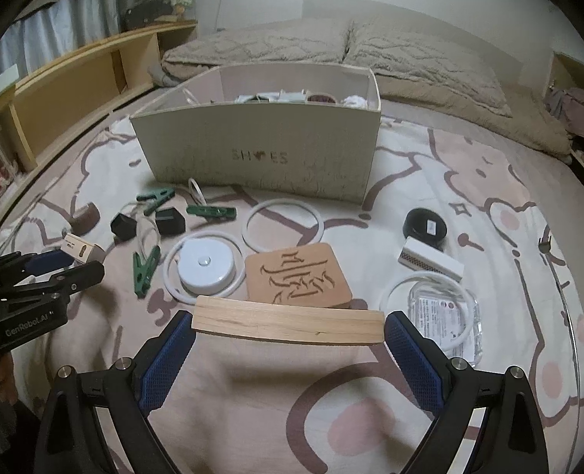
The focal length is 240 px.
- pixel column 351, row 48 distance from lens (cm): 63.7
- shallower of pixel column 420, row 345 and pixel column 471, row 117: pixel column 420, row 345
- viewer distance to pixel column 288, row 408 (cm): 12.5
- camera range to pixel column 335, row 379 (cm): 13.8
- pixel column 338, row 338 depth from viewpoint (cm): 10.5
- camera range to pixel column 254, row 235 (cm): 23.1
